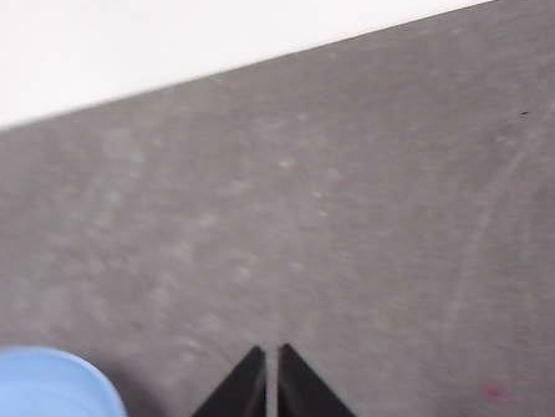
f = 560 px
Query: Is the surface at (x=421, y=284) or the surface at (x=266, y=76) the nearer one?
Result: surface at (x=421, y=284)
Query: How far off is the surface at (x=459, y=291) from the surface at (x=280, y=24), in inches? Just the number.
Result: 18.6
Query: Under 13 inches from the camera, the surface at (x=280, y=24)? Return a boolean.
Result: False
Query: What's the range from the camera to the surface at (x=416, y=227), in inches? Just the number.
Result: 13.9
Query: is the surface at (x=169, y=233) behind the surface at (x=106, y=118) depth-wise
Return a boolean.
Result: False
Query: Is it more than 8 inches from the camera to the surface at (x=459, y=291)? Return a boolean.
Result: True
